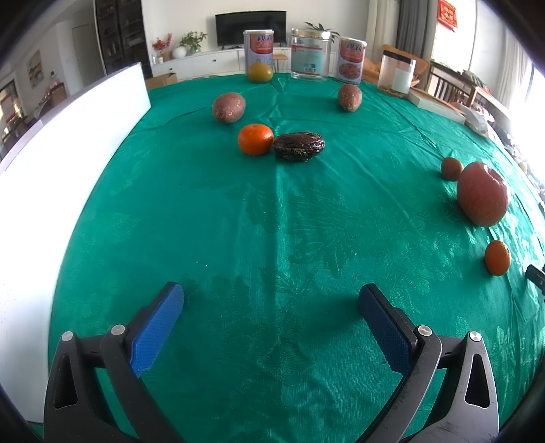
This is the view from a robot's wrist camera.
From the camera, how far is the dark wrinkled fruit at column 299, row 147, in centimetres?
around 15.0cm
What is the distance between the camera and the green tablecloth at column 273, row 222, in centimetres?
around 13.1cm
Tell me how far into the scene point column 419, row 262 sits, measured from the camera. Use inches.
around 4.4in
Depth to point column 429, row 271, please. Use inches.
around 4.2in
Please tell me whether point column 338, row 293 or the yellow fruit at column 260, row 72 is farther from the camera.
the yellow fruit at column 260, row 72
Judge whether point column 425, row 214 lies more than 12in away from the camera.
no
